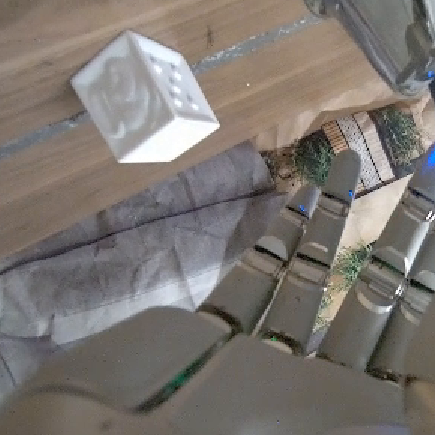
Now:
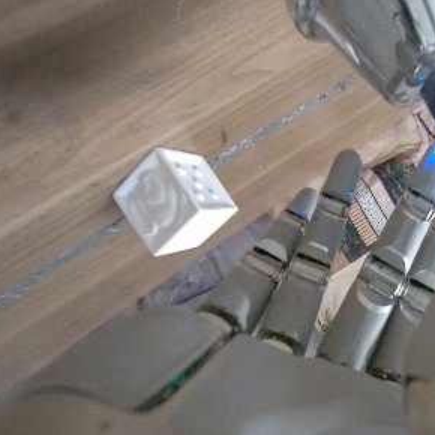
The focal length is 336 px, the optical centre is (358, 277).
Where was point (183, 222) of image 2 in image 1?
[156, 129]
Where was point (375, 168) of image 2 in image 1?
[371, 112]
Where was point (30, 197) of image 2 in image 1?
out of view
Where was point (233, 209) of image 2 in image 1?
[214, 124]
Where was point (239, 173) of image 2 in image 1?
[224, 86]
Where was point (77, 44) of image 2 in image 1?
out of view
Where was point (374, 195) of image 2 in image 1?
[366, 141]
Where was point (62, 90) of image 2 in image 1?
out of view
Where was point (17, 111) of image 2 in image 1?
out of view
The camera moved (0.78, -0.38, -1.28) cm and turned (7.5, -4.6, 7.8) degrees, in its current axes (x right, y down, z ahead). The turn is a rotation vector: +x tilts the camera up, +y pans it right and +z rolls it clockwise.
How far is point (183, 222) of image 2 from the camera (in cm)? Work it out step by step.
Same point in image 1: (156, 129)
Lens distortion: small, but non-square pixels can throw off triangulation
Depth ~ 24.0 cm
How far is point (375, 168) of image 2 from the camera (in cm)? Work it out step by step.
Same point in image 1: (371, 112)
Lens distortion: small, but non-square pixels can throw off triangulation
Depth ~ 61.7 cm
